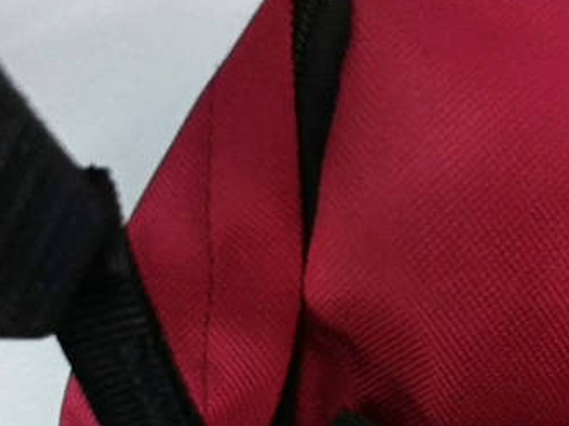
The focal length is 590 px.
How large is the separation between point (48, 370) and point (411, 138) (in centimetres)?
11.3

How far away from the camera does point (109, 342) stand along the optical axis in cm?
6.9

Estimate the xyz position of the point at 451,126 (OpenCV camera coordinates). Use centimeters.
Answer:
(3.0, -1.6, 10.5)

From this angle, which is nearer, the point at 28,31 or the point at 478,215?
the point at 478,215

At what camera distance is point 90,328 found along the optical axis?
2.70 inches

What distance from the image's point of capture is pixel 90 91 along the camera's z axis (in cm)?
21.1

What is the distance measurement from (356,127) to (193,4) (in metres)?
0.152

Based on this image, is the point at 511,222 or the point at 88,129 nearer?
the point at 511,222

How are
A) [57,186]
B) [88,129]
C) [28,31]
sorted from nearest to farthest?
[57,186] < [88,129] < [28,31]

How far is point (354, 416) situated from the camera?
99 mm

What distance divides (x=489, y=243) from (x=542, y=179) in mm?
16

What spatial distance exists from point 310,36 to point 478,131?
3.6 centimetres

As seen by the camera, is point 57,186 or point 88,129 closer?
point 57,186

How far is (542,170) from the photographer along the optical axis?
101 mm

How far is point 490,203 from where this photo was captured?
0.336 ft

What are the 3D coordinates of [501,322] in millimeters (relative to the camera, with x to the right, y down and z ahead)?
(39, 19, 100)

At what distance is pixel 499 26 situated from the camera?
0.107 m

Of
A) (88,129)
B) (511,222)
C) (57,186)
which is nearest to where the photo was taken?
(57,186)

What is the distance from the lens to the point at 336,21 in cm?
11.0

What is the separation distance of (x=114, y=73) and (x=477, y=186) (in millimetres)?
157

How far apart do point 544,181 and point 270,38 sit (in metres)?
0.058

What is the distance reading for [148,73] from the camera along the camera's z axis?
8.38 inches

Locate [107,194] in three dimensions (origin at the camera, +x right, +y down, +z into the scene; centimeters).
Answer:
(-1.9, -0.2, 6.3)
